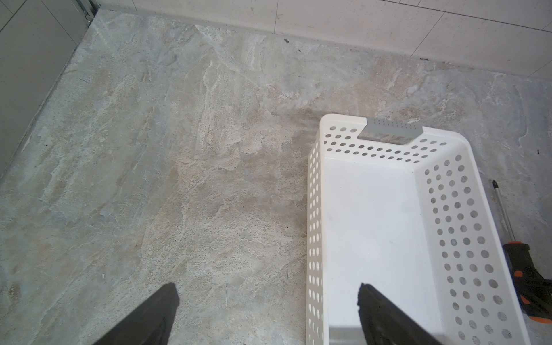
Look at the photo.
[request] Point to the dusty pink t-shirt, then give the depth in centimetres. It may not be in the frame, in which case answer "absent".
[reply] absent
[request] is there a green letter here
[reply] No
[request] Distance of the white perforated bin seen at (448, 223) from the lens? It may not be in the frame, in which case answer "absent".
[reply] About 27.4 cm
